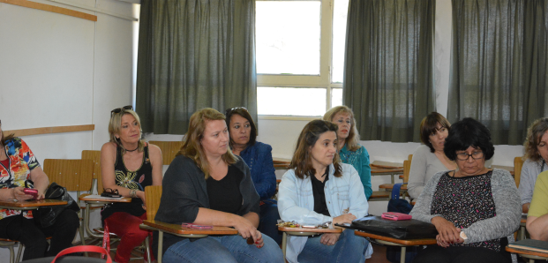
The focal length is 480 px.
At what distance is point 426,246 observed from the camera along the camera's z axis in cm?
276

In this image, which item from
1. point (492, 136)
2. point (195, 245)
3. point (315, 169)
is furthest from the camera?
point (492, 136)

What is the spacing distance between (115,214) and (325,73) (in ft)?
9.90

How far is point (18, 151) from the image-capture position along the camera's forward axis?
3.42 m

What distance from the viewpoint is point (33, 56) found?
4.19m

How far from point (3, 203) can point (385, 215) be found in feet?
7.71

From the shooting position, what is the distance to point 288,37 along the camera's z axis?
5.64m

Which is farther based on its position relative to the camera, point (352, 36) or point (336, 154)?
point (352, 36)

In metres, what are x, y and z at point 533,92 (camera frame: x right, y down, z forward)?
(2.62, -0.40, 4.84)

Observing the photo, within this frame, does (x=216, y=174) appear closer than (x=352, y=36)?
Yes

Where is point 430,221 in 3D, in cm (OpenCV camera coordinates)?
(85, 49, 260)

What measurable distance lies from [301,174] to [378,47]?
2.68 m

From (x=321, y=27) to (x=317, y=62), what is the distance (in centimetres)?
40

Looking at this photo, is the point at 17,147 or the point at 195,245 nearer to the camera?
the point at 195,245

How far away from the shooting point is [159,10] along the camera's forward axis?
5.52 metres

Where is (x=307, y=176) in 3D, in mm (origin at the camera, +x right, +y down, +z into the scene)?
(209, 278, 2984)

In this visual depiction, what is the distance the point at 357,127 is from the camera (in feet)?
17.2

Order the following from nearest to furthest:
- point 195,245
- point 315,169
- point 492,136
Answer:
point 195,245 < point 315,169 < point 492,136

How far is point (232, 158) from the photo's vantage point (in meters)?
2.80

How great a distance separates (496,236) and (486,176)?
1.13 feet

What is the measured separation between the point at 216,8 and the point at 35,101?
2.20m

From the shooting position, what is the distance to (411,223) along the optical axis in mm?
2445

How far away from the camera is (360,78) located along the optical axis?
521 cm
